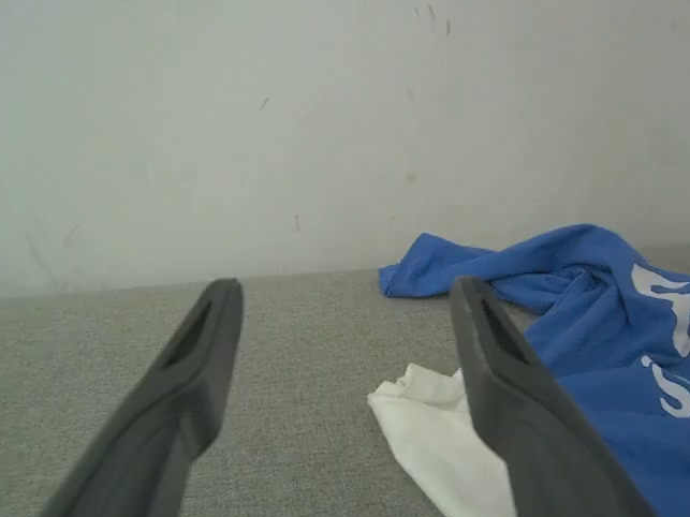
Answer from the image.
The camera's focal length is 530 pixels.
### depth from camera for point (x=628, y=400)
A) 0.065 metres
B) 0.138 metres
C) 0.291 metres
C)

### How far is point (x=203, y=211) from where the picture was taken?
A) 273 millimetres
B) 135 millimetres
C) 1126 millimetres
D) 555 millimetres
D)

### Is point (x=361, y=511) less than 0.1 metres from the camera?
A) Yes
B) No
B)

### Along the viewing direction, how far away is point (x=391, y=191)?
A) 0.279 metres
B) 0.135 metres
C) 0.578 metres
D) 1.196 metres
C)

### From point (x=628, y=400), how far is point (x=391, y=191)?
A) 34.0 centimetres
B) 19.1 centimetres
A)

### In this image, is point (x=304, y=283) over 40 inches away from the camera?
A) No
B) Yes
A)

